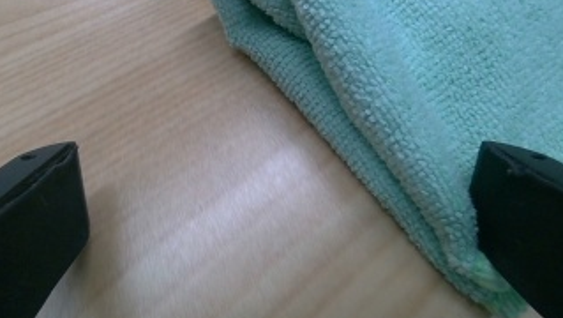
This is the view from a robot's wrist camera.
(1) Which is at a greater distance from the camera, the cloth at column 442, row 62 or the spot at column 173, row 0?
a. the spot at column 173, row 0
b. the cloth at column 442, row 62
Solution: a
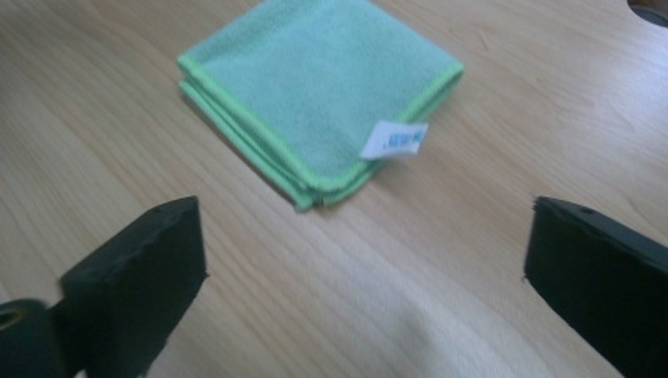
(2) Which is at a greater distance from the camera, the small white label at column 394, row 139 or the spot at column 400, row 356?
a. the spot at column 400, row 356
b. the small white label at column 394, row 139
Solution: b
